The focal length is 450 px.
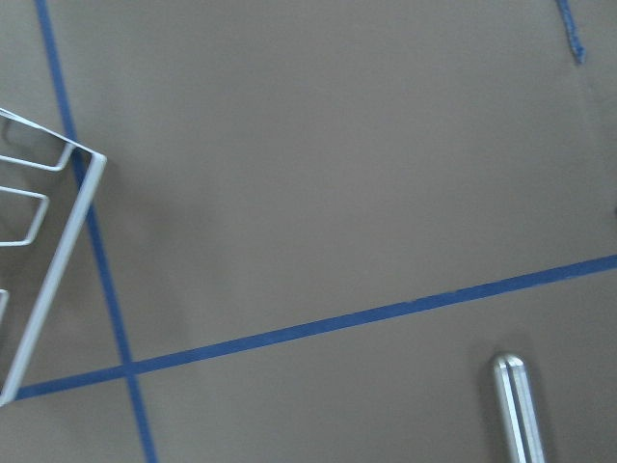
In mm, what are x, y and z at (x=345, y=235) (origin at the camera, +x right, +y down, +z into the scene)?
(28, 1, 347)

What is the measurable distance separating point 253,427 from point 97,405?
0.131m

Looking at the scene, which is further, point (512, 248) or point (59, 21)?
point (59, 21)

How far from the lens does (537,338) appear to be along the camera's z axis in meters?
0.332

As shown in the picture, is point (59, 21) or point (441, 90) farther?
point (59, 21)

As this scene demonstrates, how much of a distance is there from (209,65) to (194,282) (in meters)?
0.175

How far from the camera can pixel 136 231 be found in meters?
0.366

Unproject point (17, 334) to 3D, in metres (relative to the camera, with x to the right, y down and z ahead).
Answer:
(-0.244, 0.084, 0.374)

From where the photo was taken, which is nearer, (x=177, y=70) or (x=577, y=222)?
(x=577, y=222)

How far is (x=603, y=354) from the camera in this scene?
32.7cm

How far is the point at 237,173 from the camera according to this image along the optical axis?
35.7 centimetres

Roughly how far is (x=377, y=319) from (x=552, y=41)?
0.246 meters

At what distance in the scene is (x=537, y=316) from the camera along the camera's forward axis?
332 mm

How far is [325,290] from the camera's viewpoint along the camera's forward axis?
34.9 centimetres

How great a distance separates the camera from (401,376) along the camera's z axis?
1.121ft

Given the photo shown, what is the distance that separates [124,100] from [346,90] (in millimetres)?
181

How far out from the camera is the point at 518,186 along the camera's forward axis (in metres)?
0.335

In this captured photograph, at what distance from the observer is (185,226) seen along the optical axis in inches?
14.22

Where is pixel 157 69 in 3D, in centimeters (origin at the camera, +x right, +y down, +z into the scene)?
(-12.3, -13.4, 36.5)

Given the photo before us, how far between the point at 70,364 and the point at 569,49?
1.518ft

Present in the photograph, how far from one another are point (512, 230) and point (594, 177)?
7.0cm
